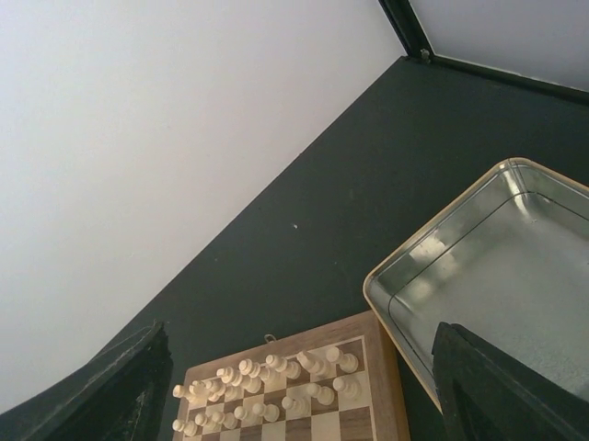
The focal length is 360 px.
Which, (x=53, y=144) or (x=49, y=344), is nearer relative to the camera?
(x=53, y=144)

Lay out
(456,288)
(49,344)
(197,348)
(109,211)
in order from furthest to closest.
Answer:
1. (49,344)
2. (109,211)
3. (197,348)
4. (456,288)

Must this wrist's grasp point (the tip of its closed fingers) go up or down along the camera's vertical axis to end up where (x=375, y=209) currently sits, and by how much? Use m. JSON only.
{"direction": "up", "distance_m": 0.048}

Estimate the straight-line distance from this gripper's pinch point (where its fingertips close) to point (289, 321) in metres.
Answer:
0.364

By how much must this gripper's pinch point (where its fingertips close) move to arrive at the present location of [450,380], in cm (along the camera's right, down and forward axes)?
(3.5, 0.5, -1.1)

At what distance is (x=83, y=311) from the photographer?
71.6 centimetres

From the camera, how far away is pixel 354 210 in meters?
0.479

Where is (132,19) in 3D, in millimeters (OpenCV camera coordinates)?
(-218, -278, 489)

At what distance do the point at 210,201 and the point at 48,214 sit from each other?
0.267 m

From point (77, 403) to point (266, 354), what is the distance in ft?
1.218

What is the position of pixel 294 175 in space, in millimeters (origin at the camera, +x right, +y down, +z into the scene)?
(7, -81, 625)

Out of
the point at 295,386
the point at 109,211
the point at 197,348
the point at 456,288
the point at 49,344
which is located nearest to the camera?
the point at 456,288

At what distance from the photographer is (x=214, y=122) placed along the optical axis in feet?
1.972

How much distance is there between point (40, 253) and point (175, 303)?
0.248 meters

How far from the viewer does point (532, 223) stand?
12.69 inches

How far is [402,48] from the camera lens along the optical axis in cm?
63.5

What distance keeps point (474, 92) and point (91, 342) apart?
84.4 centimetres

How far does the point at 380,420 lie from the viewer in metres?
0.291

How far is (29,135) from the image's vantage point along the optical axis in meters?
0.523

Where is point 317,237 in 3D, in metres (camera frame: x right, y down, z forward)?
(0.037, 0.022, 0.498)

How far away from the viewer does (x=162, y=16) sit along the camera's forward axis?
1.636 feet

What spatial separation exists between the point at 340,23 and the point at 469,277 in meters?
0.458

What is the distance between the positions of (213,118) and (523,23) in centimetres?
43.9

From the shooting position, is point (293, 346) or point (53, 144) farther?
point (53, 144)

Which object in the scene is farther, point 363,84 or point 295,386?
point 363,84

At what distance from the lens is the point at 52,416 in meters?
0.054

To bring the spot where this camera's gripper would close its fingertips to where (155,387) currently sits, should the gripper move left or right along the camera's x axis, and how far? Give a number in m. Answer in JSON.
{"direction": "left", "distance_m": 0.035}
